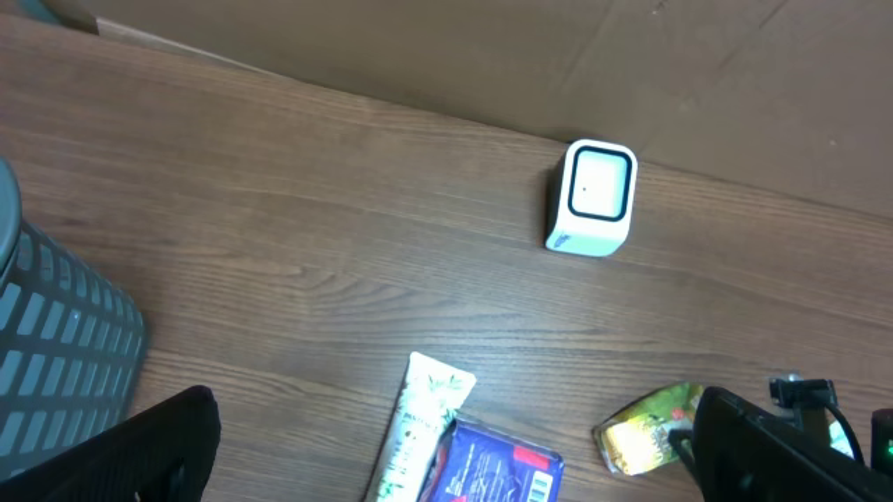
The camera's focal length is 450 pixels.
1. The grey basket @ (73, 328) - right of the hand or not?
no
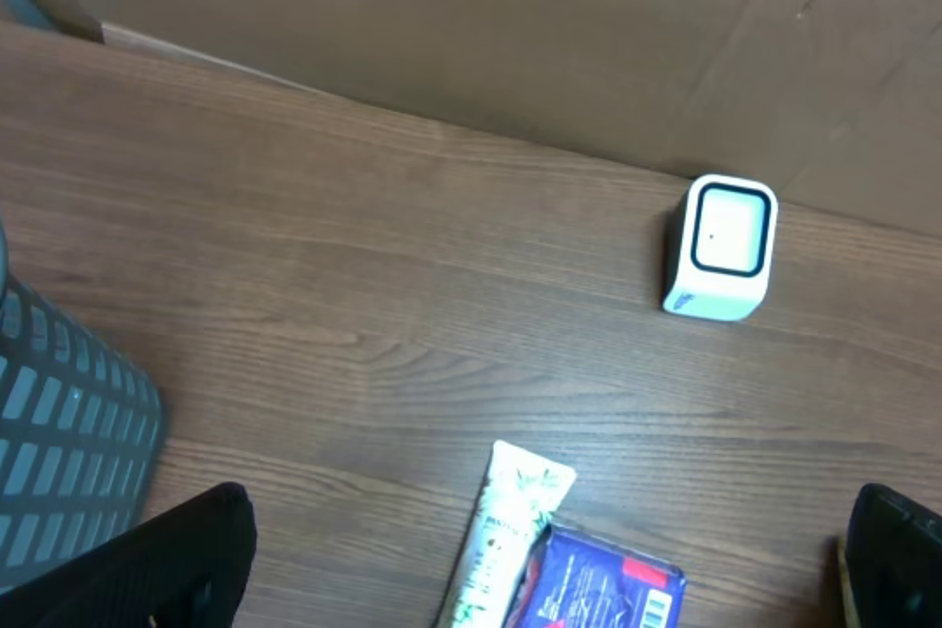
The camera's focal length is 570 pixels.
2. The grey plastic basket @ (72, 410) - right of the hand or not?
no
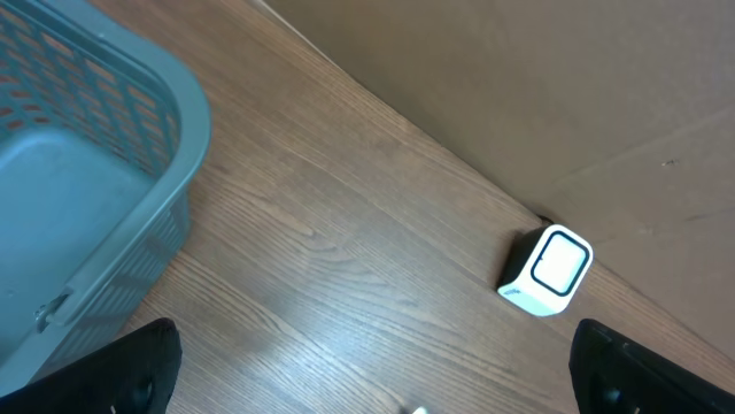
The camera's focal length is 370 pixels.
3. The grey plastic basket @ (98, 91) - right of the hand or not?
no
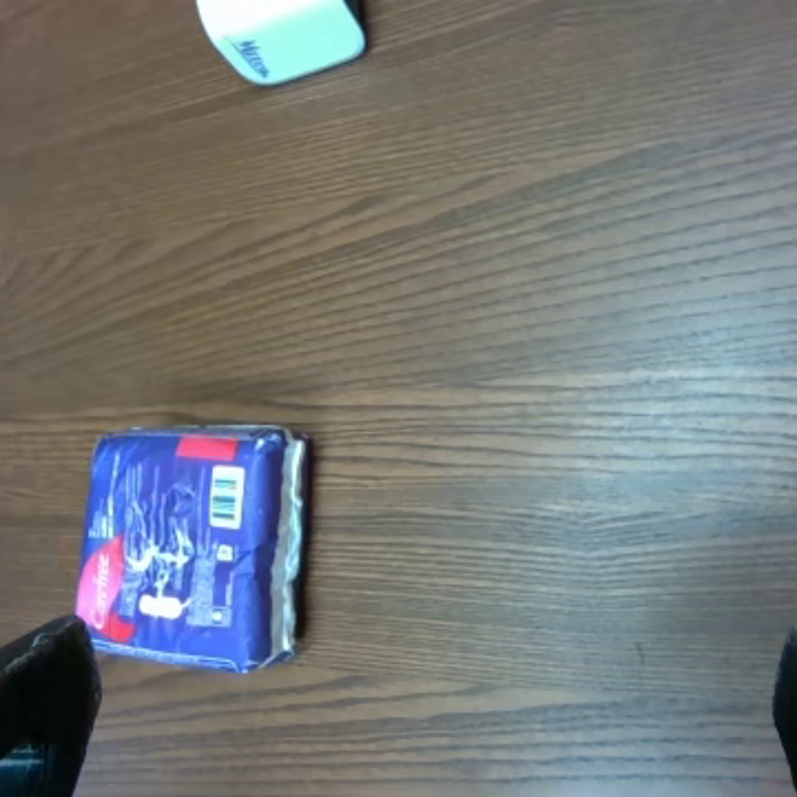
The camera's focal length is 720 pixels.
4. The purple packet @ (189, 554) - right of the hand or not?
no
